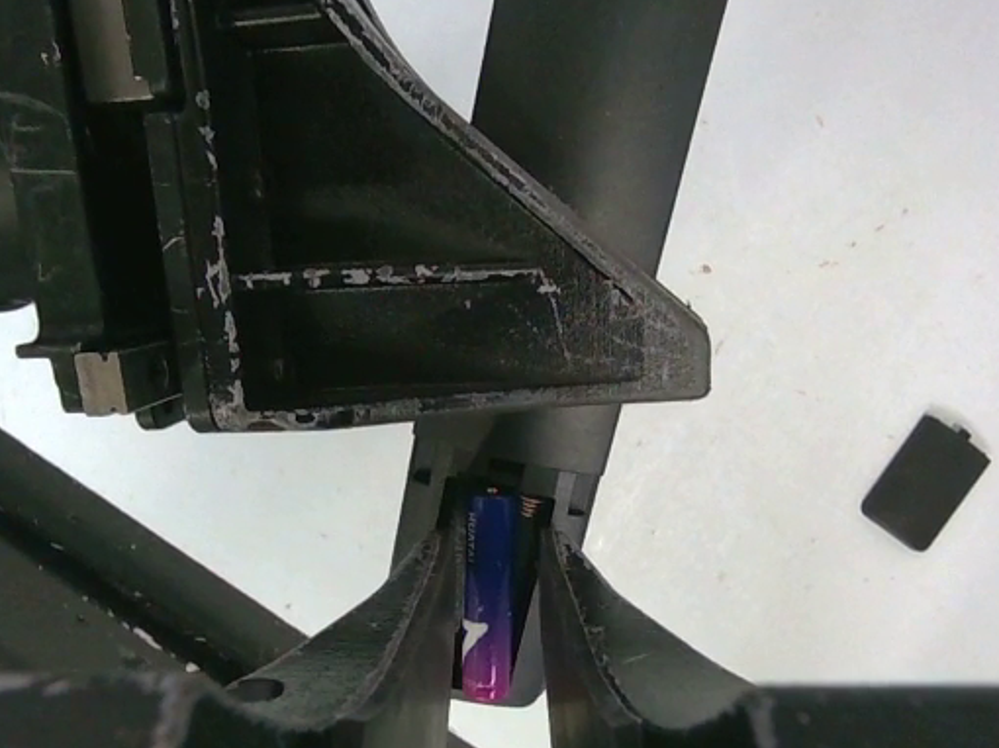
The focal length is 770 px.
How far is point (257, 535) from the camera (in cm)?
36.4
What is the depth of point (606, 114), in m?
0.137
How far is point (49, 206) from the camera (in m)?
0.112
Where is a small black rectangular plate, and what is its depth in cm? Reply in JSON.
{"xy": [935, 470], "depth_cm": 36.9}
